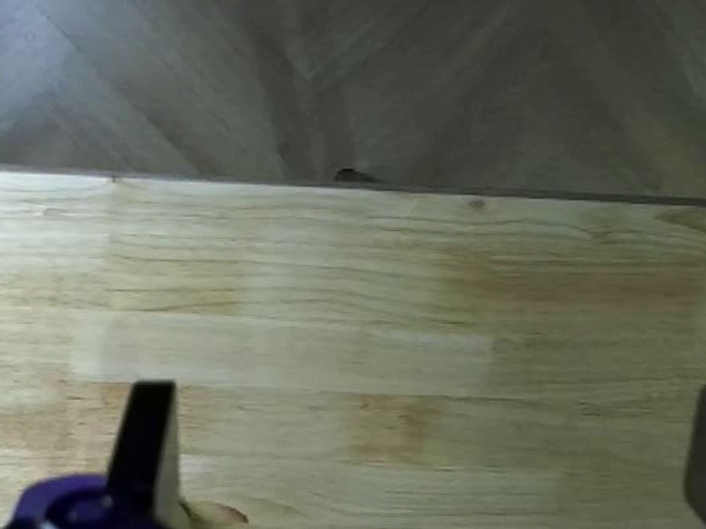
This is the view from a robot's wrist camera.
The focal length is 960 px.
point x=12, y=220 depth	592 millimeters
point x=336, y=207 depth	617 millimeters
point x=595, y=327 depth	657 millimeters
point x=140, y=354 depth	624 millimeters
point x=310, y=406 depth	648 millimeters
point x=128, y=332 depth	620 millimeters
